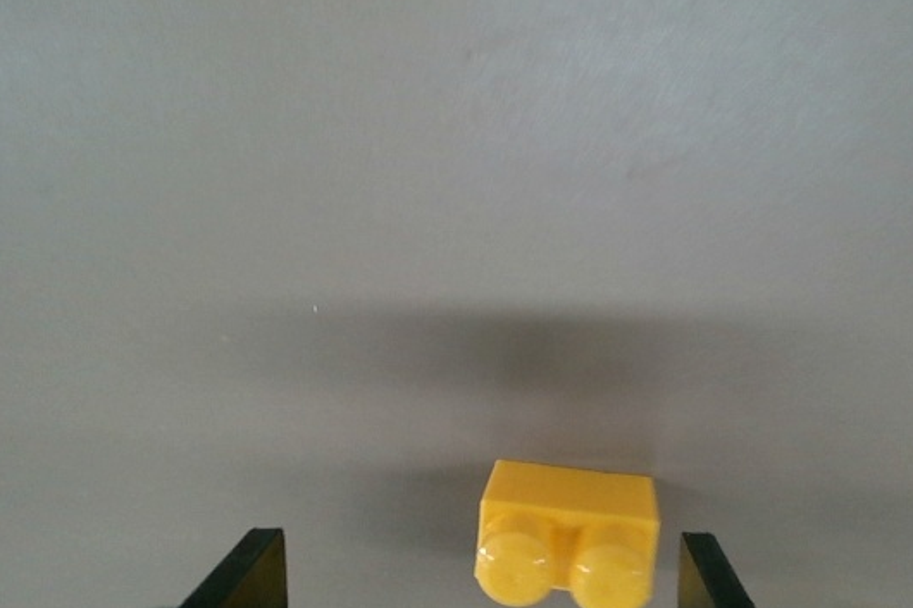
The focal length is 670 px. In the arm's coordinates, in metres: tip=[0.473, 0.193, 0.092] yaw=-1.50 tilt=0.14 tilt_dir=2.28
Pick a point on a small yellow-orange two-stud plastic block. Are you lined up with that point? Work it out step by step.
Small yellow-orange two-stud plastic block: pixel (577, 529)
Going straight down, the gripper lands at: (528, 412)
Offset right in the image ≈ 0.020 m
Offset up in the image ≈ -0.028 m
Image right, in the arm's axes = (cos(yaw), sin(yaw)) = (cos(-1.50), sin(-1.50)) = (0.071, -0.997)
Image up, in the arm's axes = (-sin(yaw), cos(yaw)) = (0.997, 0.071)
Move = offset right × image right + offset up × image up = 0.020 × (0.071, -0.997) + (-0.028) × (0.997, 0.071) = (-0.026, -0.022) m
New position = tip + move = (0.473, 0.193) + (-0.026, -0.022) = (0.447, 0.171) m
Length of the move = √((-0.026)² + (-0.022)²) = 0.034 m
Lined up (within 0.02 m)? 0.034 ≥ 0.02, so no
